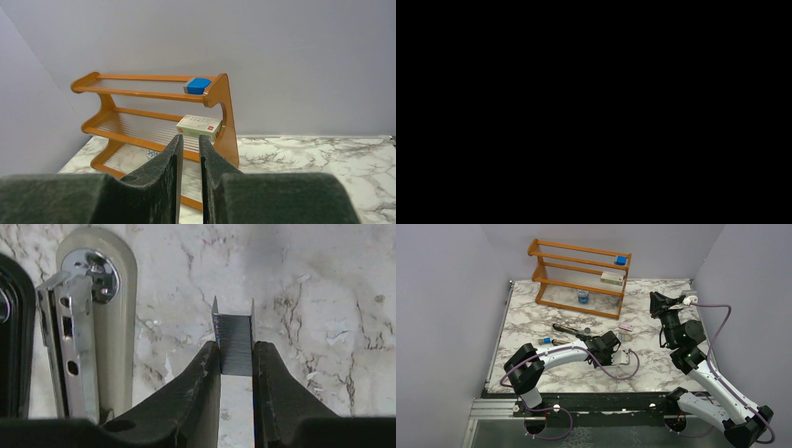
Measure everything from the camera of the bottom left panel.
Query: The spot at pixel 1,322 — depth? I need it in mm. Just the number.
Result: 218
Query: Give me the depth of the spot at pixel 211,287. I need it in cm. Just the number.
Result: 18.7
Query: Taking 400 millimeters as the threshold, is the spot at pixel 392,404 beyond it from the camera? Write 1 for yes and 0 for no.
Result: 0
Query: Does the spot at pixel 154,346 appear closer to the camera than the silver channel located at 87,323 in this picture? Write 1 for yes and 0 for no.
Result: 0
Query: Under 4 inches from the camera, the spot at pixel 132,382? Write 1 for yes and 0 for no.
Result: 0
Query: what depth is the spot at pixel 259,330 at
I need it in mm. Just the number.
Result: 192
